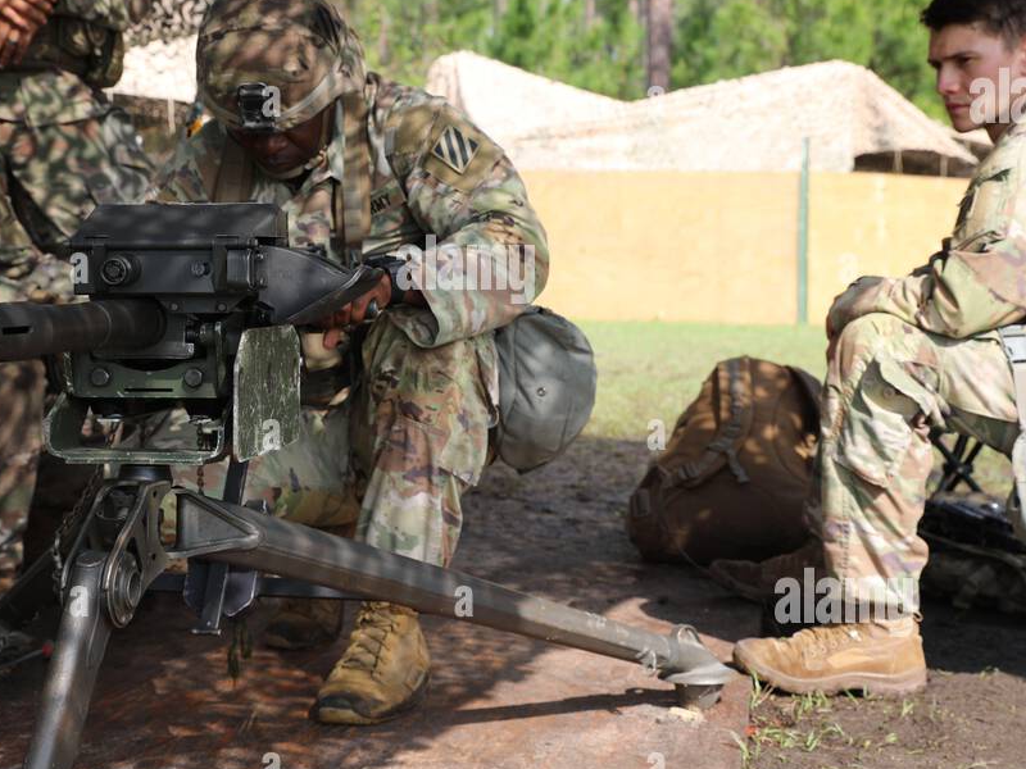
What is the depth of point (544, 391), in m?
3.275
